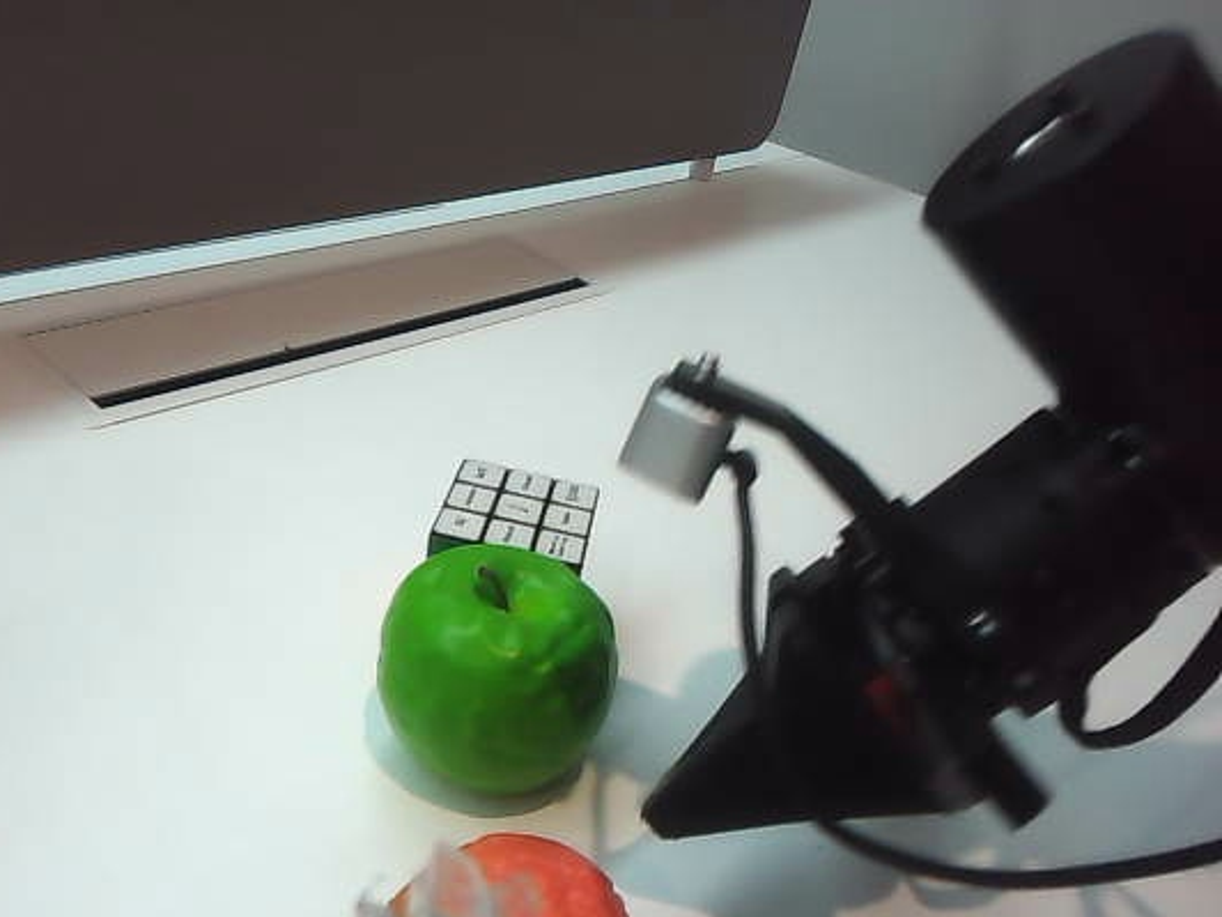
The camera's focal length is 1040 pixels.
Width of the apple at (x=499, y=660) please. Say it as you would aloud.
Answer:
seventy-five millimetres
